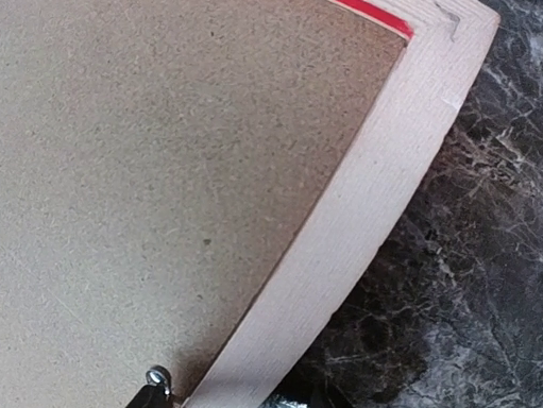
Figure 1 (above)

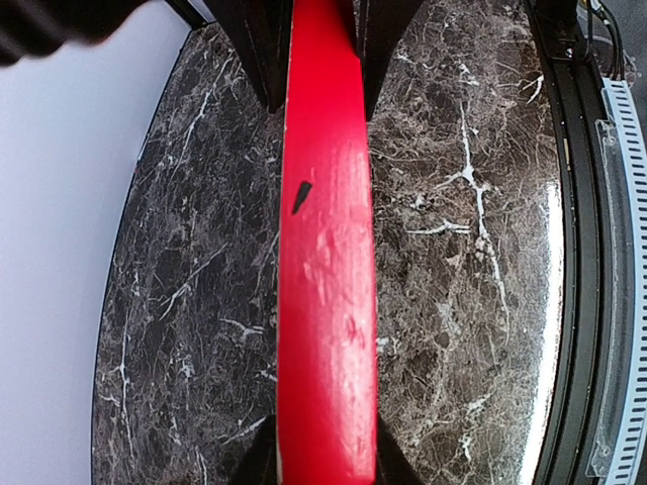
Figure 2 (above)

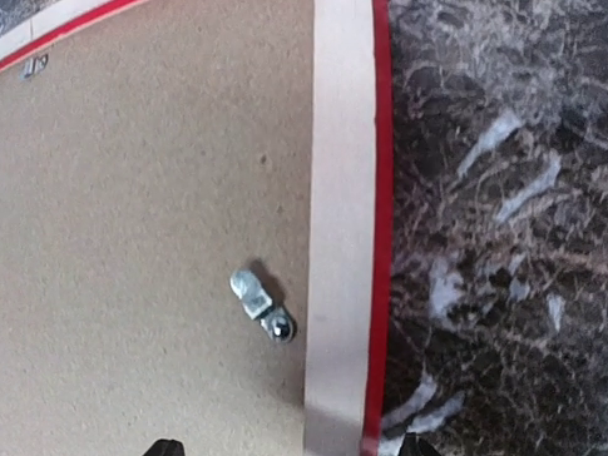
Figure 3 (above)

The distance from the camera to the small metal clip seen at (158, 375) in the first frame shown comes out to 3.9 inches.
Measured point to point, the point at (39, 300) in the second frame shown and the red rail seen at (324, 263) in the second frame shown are 24.6 inches apart.
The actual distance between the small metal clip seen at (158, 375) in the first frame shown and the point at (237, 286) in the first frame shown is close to 1.6 inches.
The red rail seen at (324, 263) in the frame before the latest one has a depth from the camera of 2.8 inches.
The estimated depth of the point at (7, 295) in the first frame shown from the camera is 4.3 inches.
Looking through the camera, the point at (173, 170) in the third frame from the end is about 3.7 inches away.
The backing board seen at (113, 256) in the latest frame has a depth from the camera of 5.5 inches.
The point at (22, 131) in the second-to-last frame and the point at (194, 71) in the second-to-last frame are 14.3 inches apart.
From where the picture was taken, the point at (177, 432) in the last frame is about 5.0 inches away.
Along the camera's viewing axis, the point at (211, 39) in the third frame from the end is 3.6 inches out.
